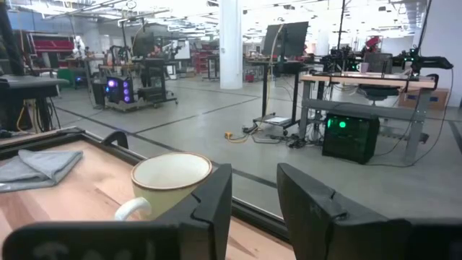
Are my fingertips within 40 cm of the mug at pixel [169, 174]? (Y/N)
Y
